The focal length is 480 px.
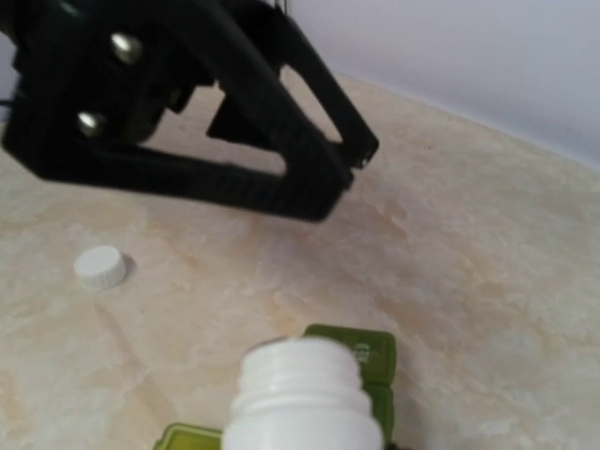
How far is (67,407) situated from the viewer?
0.201 meters

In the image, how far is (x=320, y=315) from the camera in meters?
0.250

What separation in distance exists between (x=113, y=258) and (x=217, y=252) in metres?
0.064

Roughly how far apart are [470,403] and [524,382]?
1.24 inches

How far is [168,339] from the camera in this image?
0.237m

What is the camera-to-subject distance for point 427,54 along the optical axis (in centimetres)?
55.1

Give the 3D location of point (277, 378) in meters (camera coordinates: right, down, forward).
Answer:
(-0.003, 0.030, 0.092)

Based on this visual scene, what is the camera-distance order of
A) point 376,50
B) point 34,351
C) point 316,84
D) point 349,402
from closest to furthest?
point 349,402 → point 316,84 → point 34,351 → point 376,50

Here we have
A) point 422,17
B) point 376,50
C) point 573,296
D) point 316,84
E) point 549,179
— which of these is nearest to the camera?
point 316,84

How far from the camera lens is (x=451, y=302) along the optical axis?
0.255m

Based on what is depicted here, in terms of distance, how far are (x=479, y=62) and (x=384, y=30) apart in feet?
0.492

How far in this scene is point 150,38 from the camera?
0.107 metres

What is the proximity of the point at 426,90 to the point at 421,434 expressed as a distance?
0.476 meters

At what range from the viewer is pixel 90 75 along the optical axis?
106 mm

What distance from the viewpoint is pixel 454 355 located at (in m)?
0.223

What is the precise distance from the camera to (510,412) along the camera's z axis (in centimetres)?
19.3

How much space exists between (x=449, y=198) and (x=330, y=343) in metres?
0.276

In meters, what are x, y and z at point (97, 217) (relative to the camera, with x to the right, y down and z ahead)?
(-0.147, -0.006, 0.340)

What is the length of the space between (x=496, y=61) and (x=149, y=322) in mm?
438

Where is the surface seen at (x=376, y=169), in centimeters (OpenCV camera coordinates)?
(6.7, -4.6, 39.0)

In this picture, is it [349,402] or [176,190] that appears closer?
[349,402]

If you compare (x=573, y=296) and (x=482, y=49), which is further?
(x=482, y=49)
